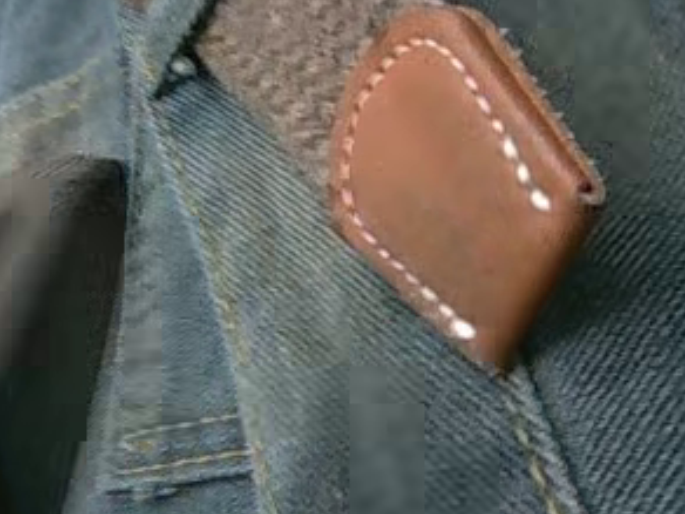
Input: Measure the straight-line distance from pixel (411,381) to pixel (191,113).
1. 5.1 cm
2. 1.2 cm
3. 0.6 cm
4. 2.4 cm
Output: 1
Input: Depth to pixel (641,64), please.
1. 7.7 cm
2. 11.0 cm
3. 15.6 cm
Output: 2
Input: farther from camera: pixel (580,468) or pixel (52,120)?
1. pixel (580,468)
2. pixel (52,120)
Output: 2
Input: Please tell me the depth of pixel (191,113) as seen from the camera.
1. 37.7 cm
2. 13.1 cm
3. 63.8 cm
4. 22.2 cm
Output: 2
Input: How far apart are pixel (641,64) and pixel (355,57) in real space, point to point?
1. 3.5 cm
2. 6.1 cm
Output: 1
Input: How far is pixel (52,120) from pixel (580,468)?
1. 7.2 cm
2. 11.9 cm
3. 19.6 cm
Output: 2
Input: What's the depth to pixel (411,381)?
1. 10.8 cm
2. 5.1 cm
Output: 1
